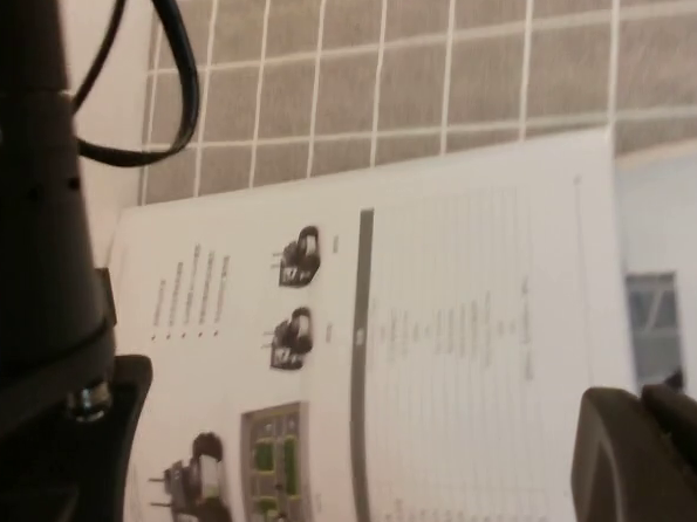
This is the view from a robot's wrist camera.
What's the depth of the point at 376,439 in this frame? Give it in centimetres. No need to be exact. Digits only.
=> 32
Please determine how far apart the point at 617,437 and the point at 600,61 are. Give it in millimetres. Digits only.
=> 283
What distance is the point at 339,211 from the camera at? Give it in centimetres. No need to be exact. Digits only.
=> 38
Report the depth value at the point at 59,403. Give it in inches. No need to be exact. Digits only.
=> 6
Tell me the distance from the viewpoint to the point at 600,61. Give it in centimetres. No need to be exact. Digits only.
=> 34
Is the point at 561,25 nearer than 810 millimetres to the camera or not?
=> yep
